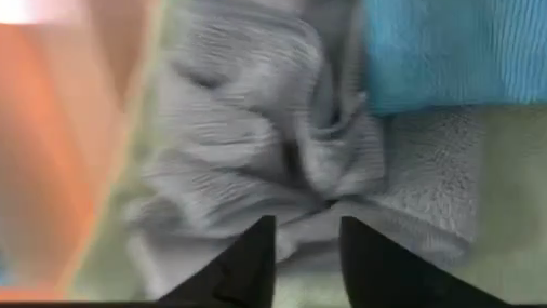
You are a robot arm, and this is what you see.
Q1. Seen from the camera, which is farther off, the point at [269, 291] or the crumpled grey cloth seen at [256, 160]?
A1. My answer is the crumpled grey cloth seen at [256, 160].

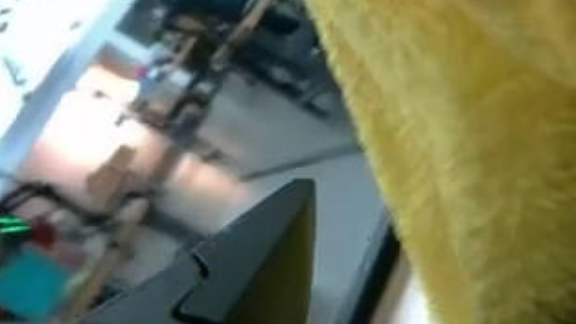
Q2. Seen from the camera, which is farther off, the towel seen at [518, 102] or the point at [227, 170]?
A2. My answer is the point at [227, 170].

